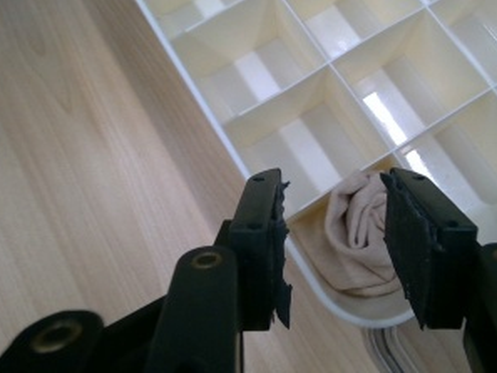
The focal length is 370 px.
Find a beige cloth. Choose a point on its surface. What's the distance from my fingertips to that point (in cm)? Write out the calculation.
Where the fingertips would meet: pixel (332, 193), depth ≈ 11.2 cm
Beige cloth: pixel (347, 251), depth ≈ 16.0 cm
Ahead = object depth − fingertip depth = 16.0 − 11.2 = 4.8 cm
Right of the fingertips ≈ 1.0 cm
Down from the fingertips ≈ 2.9 cm
Total distance = √(ahead² + right² + down²) = √(4.8² + 1.0² + 2.9²) = 5.7 cm
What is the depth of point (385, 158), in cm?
18.1
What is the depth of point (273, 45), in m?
0.247
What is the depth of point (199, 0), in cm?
25.6
